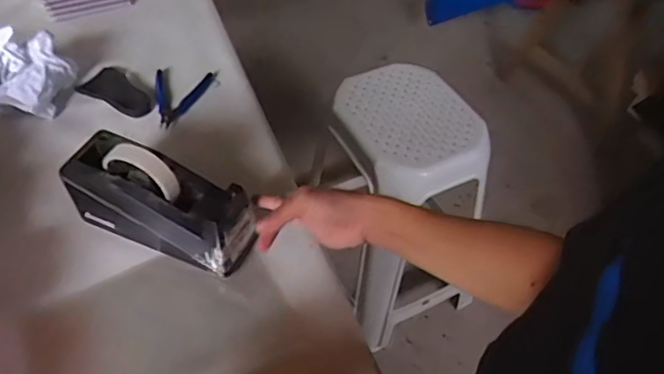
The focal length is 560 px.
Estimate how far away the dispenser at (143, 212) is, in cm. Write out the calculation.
Edge pixels: (64, 163), (253, 242)
Real span ≈ 22.9 cm
Span in the image = √((253 - 64)² + (242 - 163)²) = 205 px
Depth = focal length × real span / span in the image = 560 × 22.9 / 205 = 62.6 cm
